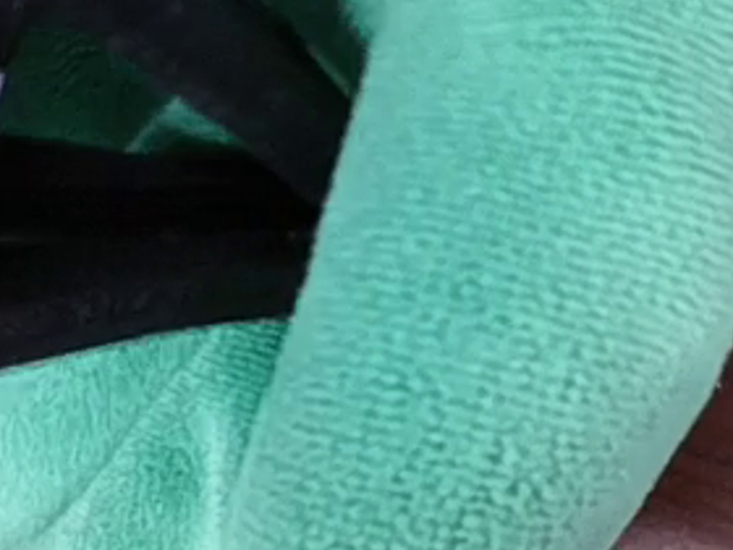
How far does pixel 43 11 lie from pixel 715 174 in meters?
0.061

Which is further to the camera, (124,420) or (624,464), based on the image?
(124,420)

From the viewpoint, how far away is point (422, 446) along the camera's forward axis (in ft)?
0.233

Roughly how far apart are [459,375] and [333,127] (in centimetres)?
3.7

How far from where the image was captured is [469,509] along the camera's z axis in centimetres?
7.0

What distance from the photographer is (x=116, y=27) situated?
75 mm

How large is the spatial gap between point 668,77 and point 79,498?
0.121 metres

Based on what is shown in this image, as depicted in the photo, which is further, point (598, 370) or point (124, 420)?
point (124, 420)

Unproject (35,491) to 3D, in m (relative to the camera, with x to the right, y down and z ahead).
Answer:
(-0.059, 0.040, 0.150)

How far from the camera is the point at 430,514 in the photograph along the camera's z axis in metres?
0.070

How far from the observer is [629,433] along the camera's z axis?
0.239 ft

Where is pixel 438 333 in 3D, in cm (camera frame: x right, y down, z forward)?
(0.6, 0.5, 7.3)

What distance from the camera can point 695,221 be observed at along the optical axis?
0.242 ft

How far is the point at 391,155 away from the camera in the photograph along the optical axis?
0.259 ft

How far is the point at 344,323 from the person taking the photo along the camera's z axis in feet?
0.249

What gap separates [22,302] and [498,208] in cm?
5.3

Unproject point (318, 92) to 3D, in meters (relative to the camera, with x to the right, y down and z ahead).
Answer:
(-0.005, -0.019, 0.094)

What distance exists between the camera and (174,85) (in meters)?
0.083

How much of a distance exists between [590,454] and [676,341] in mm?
12

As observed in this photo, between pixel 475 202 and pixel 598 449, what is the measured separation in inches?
0.92
